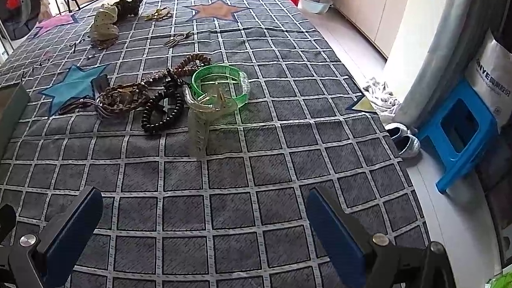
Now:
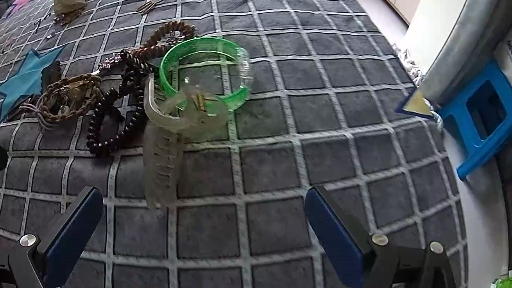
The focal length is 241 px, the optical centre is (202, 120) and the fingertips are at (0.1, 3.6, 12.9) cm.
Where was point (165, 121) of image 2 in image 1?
[202, 107]
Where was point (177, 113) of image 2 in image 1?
[208, 103]
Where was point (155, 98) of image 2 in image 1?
[192, 96]
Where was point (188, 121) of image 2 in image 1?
[216, 107]
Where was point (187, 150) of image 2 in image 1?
[211, 129]
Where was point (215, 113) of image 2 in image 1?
[230, 104]
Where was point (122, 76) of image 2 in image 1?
[164, 86]
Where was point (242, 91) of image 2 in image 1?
[243, 96]
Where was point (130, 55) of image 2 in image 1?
[172, 72]
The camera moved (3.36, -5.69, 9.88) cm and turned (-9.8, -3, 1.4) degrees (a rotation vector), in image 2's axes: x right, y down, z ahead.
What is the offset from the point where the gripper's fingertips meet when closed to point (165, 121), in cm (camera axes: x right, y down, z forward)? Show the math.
In image 1: (202, 107)
Lens distortion: small
With the camera's turn undone = (202, 107) rotated by (9.8, 3, -1.4) degrees = (214, 65)
Disparity in y = 65 - 121 = -56 px
Pixels from centre = 65 - 120 = -55 px
Depth = (focal length * move down - pixels from centre * move ahead) / disparity = (241 * (-5.69) - (-55) * 9.88) / (-56) = (-1371.29 - (-543.4)) / (-56) = -827.89 / (-56) = 14.8 cm
Right of the camera = (x - centre x) * depth / focal length = (165 - 202) * 14.8 / 241 = -2.3 cm
Down from the camera = (y - centre y) * depth / focal length = (121 - 120) * 14.8 / 241 = 0.1 cm
From the fingertips = (right, down, depth) - fingertips = (-2.3, 0.1, 14.8) - (0.1, 3.6, 12.9) = (-2.4, -3.5, 1.9) cm
If I closed now, would that point be between the fingertips? no
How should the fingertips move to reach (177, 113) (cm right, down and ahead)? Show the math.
In image 1: (208, 103)
Lens distortion: small
With the camera's turn undone = (208, 103) rotated by (9.8, 3, -1.4) degrees = (220, 60)
Disparity in y = 60 - 113 = -53 px
Pixels from centre = 60 - 120 = -60 px
Depth = (focal length * move down - pixels from centre * move ahead) / disparity = (241 * (-5.69) - (-60) * 9.88) / (-53) = (-1371.29 - (-592.8)) / (-53) = -778.49 / (-53) = 14.7 cm
Right of the camera = (x - centre x) * depth / focal length = (177 - 202) * 14.7 / 241 = -1.5 cm
Down from the camera = (y - centre y) * depth / focal length = (113 - 120) * 14.7 / 241 = -0.4 cm
From the fingertips = (right, down, depth) - fingertips = (-1.5, -0.4, 14.7) - (0.1, 3.6, 12.9) = (-1.6, -4.0, 1.8) cm
If I closed now, would that point be between the fingertips? no
